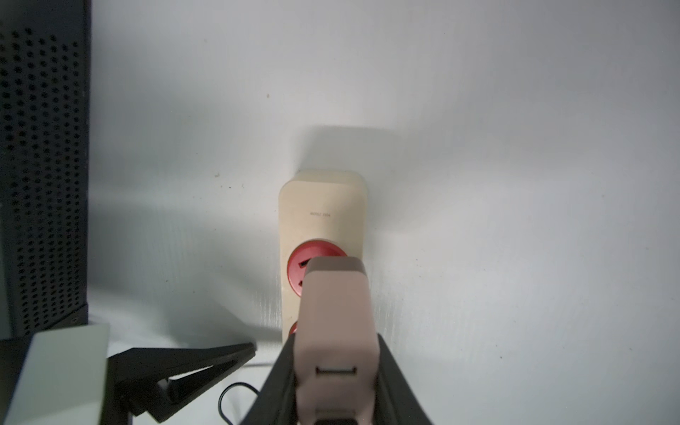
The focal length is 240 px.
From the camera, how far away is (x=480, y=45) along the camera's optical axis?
0.12 meters

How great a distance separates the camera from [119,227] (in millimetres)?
176

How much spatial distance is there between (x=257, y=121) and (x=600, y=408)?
29.2 centimetres

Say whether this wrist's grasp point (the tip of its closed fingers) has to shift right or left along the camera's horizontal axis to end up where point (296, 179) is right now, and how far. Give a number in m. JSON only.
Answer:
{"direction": "left", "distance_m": 0.020}

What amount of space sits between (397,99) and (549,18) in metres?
0.07

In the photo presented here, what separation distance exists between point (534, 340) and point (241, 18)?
0.26 metres

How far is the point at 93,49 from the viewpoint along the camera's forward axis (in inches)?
5.64

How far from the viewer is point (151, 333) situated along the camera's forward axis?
0.20 metres

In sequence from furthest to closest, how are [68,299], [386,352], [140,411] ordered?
[68,299] > [140,411] > [386,352]

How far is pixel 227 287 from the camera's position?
0.18 meters

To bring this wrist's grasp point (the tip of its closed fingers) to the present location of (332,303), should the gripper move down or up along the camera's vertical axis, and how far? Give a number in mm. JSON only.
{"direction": "up", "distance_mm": 21}

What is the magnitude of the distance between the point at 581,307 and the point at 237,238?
0.22m

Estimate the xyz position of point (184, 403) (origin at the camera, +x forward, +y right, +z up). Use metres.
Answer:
(0.176, -0.110, -0.134)

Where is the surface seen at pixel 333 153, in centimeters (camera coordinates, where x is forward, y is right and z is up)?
(14.0, 0.0, 3.1)

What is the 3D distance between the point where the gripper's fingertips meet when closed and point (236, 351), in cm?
11.9

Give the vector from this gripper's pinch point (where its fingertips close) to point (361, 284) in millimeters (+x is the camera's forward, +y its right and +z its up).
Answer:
(-8, 9, 25)

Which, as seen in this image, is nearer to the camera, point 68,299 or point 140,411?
point 140,411

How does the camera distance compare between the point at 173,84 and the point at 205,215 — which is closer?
the point at 173,84

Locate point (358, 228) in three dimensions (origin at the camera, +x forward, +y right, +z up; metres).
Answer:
(0.121, 0.012, -0.009)

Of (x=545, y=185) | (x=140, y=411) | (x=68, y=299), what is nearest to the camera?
(x=545, y=185)

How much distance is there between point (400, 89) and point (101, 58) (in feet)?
0.59

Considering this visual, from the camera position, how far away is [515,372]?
0.17m

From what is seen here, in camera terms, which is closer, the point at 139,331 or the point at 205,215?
the point at 205,215

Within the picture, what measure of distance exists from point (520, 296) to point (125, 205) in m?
0.27

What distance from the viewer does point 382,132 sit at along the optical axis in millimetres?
134

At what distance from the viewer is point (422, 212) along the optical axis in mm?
143

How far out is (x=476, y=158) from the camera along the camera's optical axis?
0.432 feet
